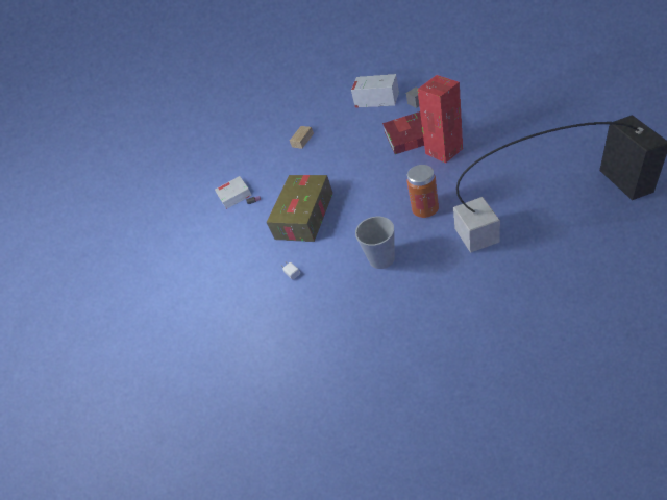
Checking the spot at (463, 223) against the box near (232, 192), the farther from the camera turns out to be the box near (232, 192).
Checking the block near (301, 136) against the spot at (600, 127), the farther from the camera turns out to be the block near (301, 136).
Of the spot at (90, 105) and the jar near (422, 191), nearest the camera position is the jar near (422, 191).
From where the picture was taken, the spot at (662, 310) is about 0.89 metres away.
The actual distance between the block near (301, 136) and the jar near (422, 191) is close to 0.52 metres.
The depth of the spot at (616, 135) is 1.04 metres.
